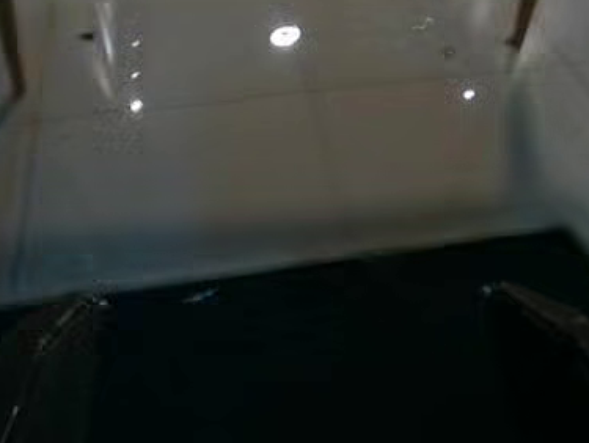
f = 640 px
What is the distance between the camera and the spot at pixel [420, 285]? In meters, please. Approx. 0.99 meters.
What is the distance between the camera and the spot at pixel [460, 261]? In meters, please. Approx. 1.03 meters.
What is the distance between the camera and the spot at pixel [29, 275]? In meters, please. Approx. 0.99 meters.
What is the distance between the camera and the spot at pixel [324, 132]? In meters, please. Approx. 1.22 meters.
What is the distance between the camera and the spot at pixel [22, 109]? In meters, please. Approx. 1.25 meters.
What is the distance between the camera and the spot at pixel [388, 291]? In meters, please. Approx. 0.98 meters.
